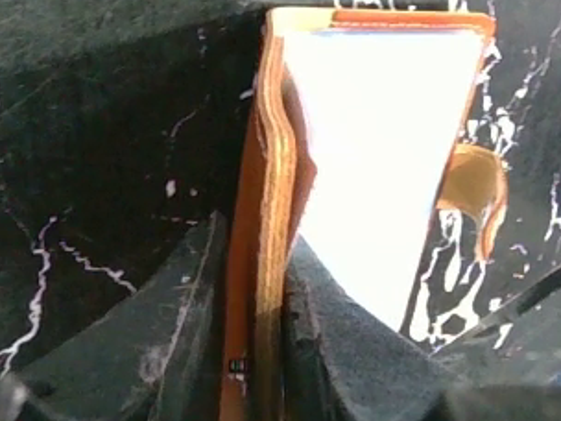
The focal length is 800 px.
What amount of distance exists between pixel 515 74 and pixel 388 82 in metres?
0.08

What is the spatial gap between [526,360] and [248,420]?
0.27m

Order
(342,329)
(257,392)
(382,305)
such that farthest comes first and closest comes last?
(382,305), (257,392), (342,329)

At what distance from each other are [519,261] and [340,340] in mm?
234

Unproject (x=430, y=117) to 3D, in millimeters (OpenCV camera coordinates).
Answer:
(39, -24, 205)

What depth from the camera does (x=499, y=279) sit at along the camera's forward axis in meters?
0.31

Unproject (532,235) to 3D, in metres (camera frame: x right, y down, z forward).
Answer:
(0.096, 0.009, 0.308)

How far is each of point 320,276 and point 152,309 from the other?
0.088 feet

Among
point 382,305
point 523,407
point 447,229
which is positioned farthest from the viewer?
point 447,229

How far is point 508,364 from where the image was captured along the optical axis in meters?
0.35

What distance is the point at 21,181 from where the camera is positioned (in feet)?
0.50

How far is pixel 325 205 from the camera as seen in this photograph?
197 mm

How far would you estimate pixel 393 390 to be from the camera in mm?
77

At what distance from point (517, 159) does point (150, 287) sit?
0.19 meters

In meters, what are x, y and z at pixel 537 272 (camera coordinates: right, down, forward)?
(0.103, 0.024, 0.327)

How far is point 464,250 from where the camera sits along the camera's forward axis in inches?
10.93

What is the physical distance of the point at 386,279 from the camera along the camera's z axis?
22.9 cm

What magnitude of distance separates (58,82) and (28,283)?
44mm

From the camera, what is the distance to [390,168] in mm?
205

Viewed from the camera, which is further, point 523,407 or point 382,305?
point 382,305

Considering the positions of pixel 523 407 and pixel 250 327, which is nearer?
pixel 523 407

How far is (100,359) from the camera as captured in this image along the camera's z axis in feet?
0.28

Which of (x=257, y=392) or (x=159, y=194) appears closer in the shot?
(x=257, y=392)
